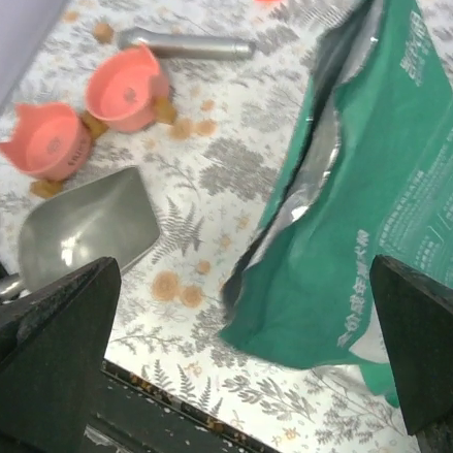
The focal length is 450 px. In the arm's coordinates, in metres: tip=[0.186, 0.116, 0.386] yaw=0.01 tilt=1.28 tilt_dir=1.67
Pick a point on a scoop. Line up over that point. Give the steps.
Scoop: pixel (92, 223)
Spot straight below the gripper: (354, 355)
Error right in the image ≈ -0.177 m
Error up in the image ≈ 0.090 m
Image right, in the arm's axes = (cos(yaw), sin(yaw)) = (cos(0.01), sin(0.01)) = (1.000, 0.010)
Image up, in the arm's axes = (-sin(yaw), cos(yaw)) = (-0.010, 1.000)
Move = error right × image right + error up × image up = -0.177 × (1.000, 0.010) + 0.090 × (-0.010, 1.000) = (-0.178, 0.088) m
Target = tip + move = (0.186, 0.116) + (-0.178, 0.088) = (0.008, 0.204) m
Distance to move = √((-0.178)² + 0.088²) = 0.199 m
Already lined up (within 0.02 m)? 0.199 ≥ 0.02, so no
